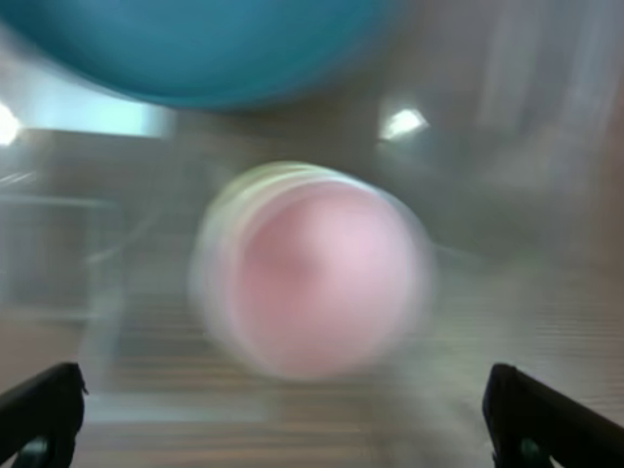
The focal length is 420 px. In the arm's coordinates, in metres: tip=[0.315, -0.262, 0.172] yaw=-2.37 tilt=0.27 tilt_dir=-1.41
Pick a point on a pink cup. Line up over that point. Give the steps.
Pink cup: pixel (310, 277)
Going straight down, the gripper lands at: (259, 295)
Gap right in the image ≈ 0.018 m
Gap up in the image ≈ 0.007 m
Image right, in the arm's axes = (cos(yaw), sin(yaw)) = (cos(-2.37), sin(-2.37)) = (-0.717, -0.697)
Image up, in the arm's axes = (-sin(yaw), cos(yaw)) = (0.697, -0.717)
Move = gap right × image right + gap up × image up = 0.018 × (-0.717, -0.697) + 0.007 × (0.697, -0.717) = (-0.008, -0.018) m
Goal = tip + move = (0.315, -0.262) + (-0.008, -0.018) = (0.307, -0.280) m
Length of the move = √((-0.008)² + (-0.018)²) = 0.01970 m
Lined up before the move (within 0.02 m)? 0.01970 < 0.02, so yes
